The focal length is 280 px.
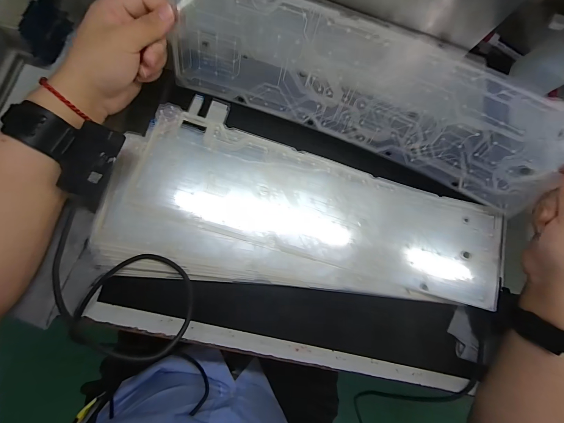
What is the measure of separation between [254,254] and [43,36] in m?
0.34

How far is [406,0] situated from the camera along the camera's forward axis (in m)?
0.37

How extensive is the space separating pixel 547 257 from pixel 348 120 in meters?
0.25

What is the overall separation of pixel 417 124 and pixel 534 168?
0.402ft

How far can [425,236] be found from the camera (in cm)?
34.3

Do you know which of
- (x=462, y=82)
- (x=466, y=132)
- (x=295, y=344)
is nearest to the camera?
(x=462, y=82)

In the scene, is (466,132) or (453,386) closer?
(466,132)

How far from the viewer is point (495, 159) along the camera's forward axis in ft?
0.96

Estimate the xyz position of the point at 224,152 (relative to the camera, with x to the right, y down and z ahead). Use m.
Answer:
(-0.068, -0.070, 0.327)

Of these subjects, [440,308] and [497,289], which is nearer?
[497,289]

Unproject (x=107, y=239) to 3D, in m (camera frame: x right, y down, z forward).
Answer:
(-0.185, 0.030, 0.293)

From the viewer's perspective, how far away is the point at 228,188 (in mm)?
320

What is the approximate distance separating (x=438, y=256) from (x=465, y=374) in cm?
15.3

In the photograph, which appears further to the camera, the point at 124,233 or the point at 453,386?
the point at 453,386

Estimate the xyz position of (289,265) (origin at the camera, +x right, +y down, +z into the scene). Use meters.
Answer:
(0.009, 0.062, 0.315)

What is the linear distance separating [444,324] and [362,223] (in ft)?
0.55

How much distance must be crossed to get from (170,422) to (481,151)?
450 millimetres

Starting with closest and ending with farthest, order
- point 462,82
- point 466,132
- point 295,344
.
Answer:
point 462,82, point 466,132, point 295,344

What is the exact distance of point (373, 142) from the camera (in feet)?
1.09

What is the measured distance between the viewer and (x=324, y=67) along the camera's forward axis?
28.6 cm

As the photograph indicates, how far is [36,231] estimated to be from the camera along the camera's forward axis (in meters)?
0.26

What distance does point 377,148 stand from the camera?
339mm

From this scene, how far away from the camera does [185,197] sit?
31.0 centimetres
